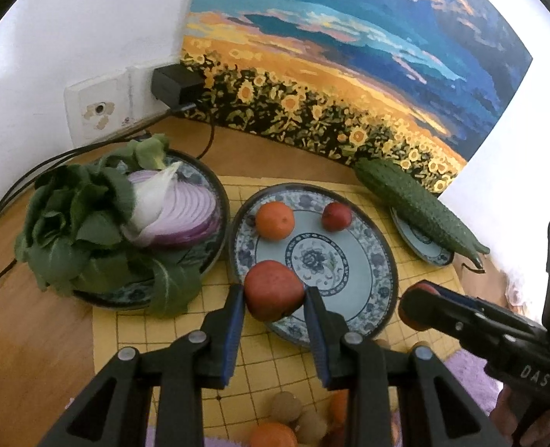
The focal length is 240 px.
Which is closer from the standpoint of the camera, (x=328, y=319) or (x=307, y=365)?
(x=328, y=319)

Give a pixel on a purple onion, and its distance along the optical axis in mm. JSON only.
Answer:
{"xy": [181, 215], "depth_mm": 152}

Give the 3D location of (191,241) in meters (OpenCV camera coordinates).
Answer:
(-0.056, 0.012, 0.151)

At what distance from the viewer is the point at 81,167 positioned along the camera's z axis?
11.4cm

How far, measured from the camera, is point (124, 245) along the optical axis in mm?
149

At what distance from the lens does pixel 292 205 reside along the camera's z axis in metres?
0.252

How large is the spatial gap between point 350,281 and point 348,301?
22 millimetres

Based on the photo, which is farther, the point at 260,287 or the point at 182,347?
the point at 260,287

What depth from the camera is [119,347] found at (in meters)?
0.128

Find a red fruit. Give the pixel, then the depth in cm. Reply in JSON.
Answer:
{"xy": [273, 290], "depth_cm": 10.5}

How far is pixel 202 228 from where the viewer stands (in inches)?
6.09

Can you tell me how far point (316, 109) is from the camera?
0.979 feet

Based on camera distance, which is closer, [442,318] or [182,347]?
[182,347]

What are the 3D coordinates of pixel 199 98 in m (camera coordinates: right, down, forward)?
(-0.094, -0.159, 0.260)

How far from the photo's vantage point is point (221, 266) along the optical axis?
19.6 cm

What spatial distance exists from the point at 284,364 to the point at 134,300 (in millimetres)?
122

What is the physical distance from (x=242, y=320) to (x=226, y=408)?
90 mm

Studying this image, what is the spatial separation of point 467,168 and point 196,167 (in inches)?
17.58

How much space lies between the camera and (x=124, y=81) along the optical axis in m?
0.210
